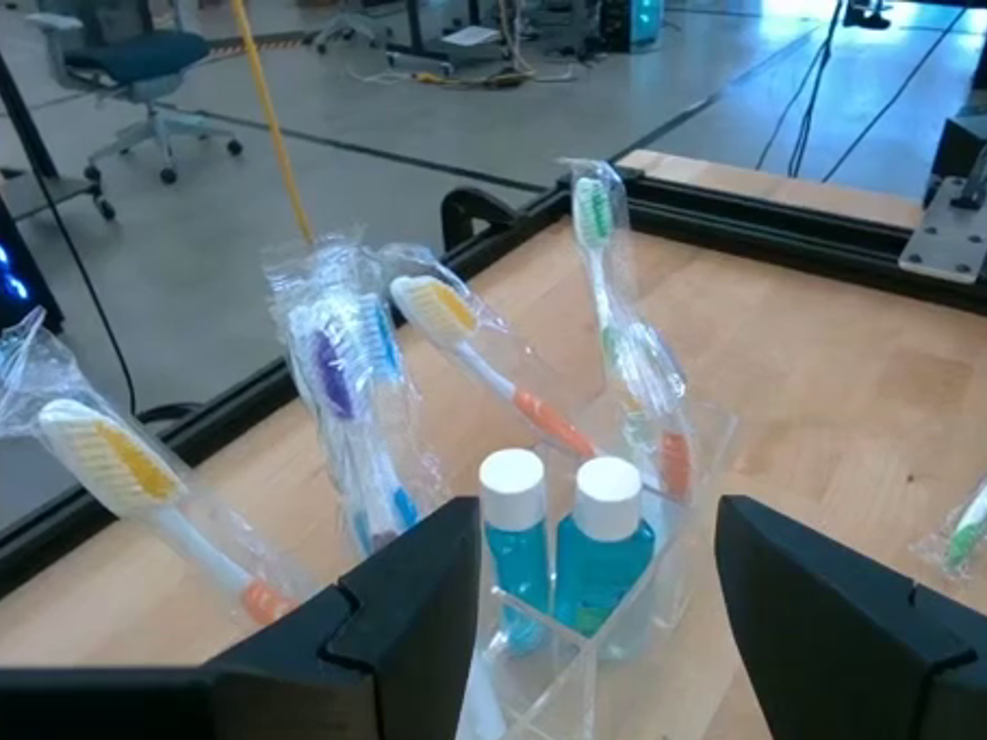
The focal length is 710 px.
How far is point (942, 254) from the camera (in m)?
0.50
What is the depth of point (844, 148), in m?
2.98
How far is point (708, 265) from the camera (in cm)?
54.8
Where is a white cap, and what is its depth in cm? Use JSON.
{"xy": [513, 467], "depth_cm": 24.4}
